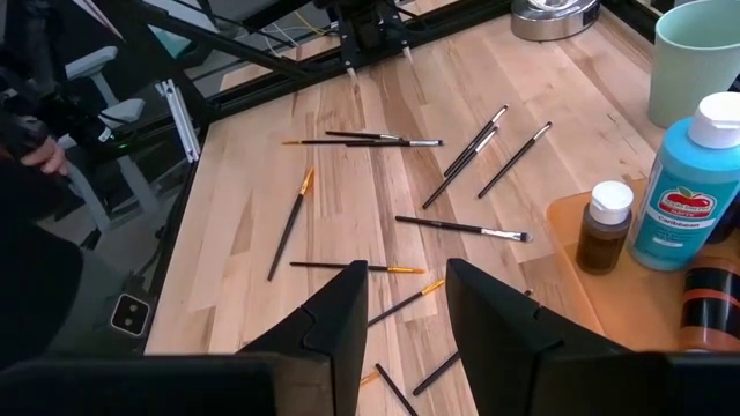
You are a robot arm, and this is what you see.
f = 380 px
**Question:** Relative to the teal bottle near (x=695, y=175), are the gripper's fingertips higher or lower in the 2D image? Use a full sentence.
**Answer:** In the 2D image, the gripper's fingertips appear lower than the teal bottle near (x=695, y=175).

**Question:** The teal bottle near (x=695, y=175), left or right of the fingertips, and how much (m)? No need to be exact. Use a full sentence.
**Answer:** For the fingers to line up with the teal bottle near (x=695, y=175), the hand should shift 0.19 m right.

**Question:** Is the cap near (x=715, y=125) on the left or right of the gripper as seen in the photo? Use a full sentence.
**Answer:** From the hand's current position, the cap near (x=715, y=125) is to the right.

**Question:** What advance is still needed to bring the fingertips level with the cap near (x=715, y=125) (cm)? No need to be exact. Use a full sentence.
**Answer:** The approach-axis offset between the TCP and the cap near (x=715, y=125) is 12 cm.

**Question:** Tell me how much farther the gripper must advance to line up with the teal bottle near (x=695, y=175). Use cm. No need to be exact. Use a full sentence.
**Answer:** Along where the gripper points, the separation between its tips and the teal bottle near (x=695, y=175) is 13 cm.

